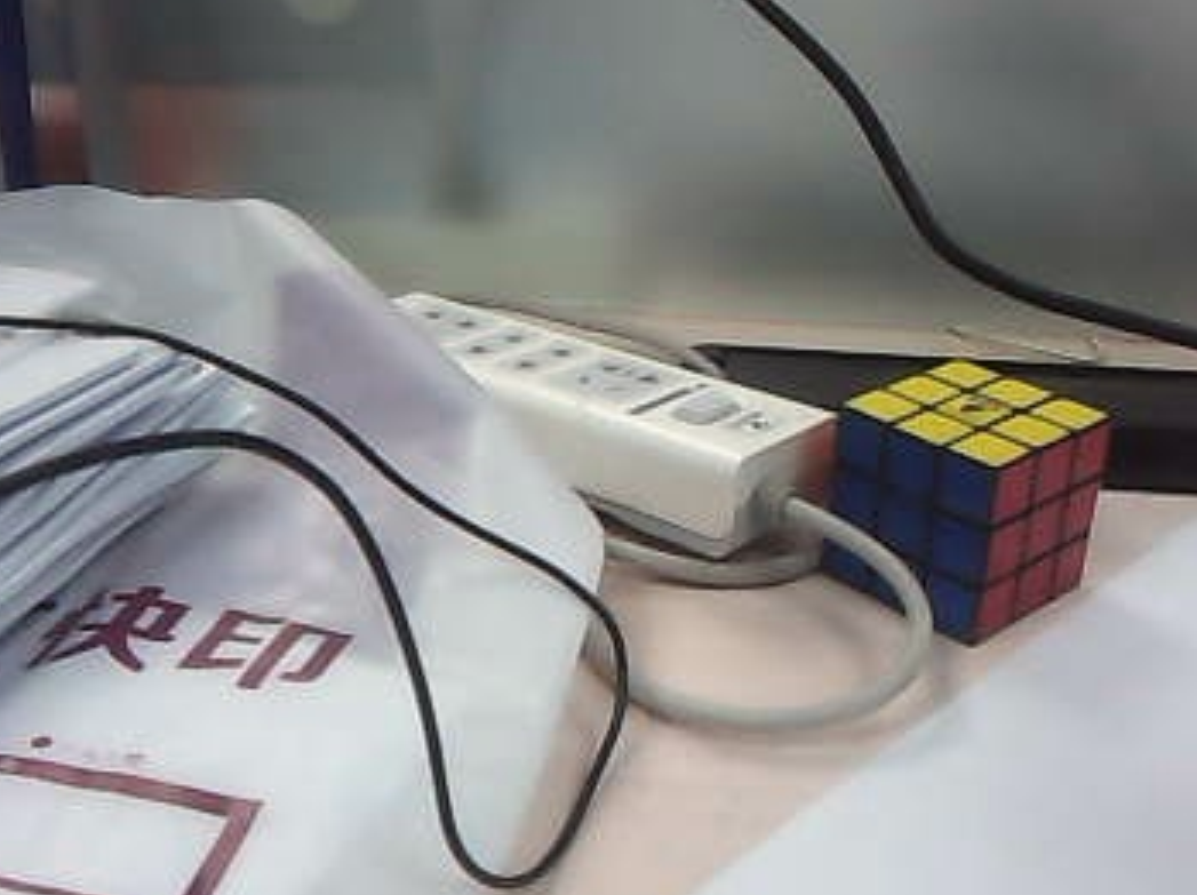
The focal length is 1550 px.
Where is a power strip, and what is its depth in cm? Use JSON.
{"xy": [691, 457], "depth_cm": 46.0}
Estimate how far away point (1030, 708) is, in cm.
42.1
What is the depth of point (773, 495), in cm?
46.4
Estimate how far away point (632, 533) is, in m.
0.491
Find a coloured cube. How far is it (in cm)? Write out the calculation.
Location: (972, 468)
Opposite edges: (835, 473), (1090, 527)
Size in pixels = sqrt((1090 - 835)^2 + (527 - 473)^2) = 261 px
Physical size ≈ 7.7 cm
Depth = focal length * physical size / size in pixels = 1550 * 7.7 / 261 = 45.7 cm
